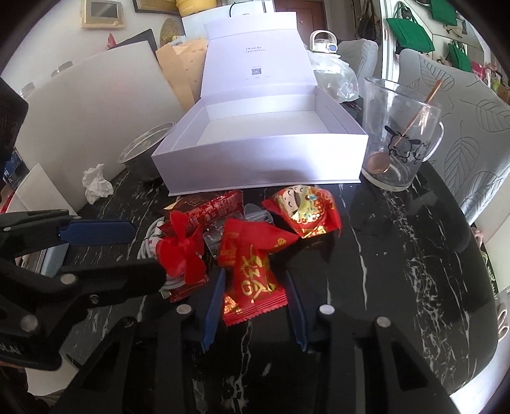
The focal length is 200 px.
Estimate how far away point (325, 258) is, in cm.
14.6
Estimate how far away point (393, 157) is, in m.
0.14
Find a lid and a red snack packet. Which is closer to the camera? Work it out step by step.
Lid: at (156, 134), depth ~ 26.2 cm
Red snack packet: at (309, 209), depth ~ 14.6 cm
Compare the depths: 14.6 < 26.2
Closer: red snack packet
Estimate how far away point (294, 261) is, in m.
0.15
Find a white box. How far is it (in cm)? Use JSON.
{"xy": [263, 125], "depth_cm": 30.1}
